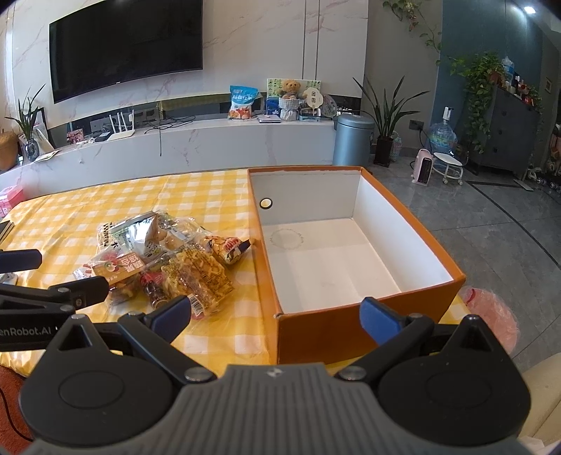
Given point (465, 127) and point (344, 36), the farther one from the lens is point (465, 127).
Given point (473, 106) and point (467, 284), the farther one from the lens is point (473, 106).
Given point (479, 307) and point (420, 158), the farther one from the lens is point (420, 158).
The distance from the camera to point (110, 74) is 1.25m.
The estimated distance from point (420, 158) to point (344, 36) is 1.03m.
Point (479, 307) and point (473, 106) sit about 2.18m from each other.
